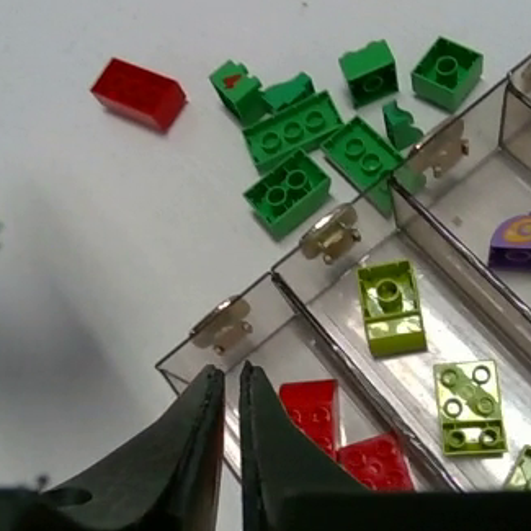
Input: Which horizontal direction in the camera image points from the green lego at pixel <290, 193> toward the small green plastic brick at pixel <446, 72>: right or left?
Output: right
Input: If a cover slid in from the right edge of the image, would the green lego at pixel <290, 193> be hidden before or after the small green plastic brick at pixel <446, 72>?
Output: after
